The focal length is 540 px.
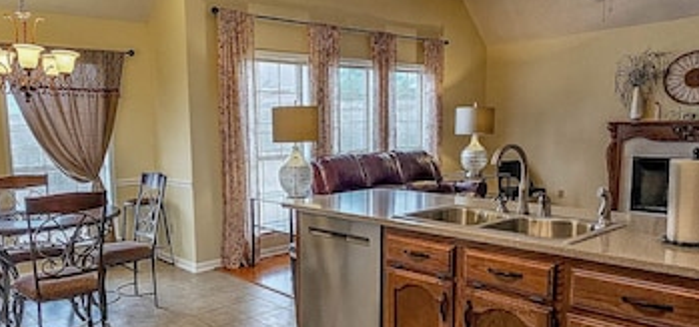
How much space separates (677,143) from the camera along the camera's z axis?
705cm

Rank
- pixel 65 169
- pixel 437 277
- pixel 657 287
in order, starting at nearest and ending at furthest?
pixel 657 287, pixel 437 277, pixel 65 169

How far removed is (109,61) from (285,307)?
2.89 metres

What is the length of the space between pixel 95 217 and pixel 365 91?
4.00 m

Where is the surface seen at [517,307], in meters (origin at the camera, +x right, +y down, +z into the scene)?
(0.65, 0.58, 2.27)

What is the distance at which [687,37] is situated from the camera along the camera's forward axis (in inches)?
275

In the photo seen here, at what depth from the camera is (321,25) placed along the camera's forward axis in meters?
5.99

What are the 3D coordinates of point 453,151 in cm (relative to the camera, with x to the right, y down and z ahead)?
(141, -16, 801)

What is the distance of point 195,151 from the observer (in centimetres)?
491

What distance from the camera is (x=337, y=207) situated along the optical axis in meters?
3.02

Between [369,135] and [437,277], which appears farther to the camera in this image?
[369,135]

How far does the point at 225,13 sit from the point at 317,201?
2.69 m

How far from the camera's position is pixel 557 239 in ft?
7.49

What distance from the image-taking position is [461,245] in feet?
8.07

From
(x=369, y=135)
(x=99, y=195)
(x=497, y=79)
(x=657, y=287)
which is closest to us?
(x=657, y=287)

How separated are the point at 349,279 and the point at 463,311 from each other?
0.68m

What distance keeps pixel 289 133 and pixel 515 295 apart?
281cm

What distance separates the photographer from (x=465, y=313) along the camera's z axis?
96.2 inches

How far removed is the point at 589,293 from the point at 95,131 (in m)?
4.36

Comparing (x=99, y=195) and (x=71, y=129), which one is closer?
(x=99, y=195)

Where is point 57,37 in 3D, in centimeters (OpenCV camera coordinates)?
(-268, -116, 463)

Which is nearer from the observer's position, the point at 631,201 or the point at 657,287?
the point at 657,287

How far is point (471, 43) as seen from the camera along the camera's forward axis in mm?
8221
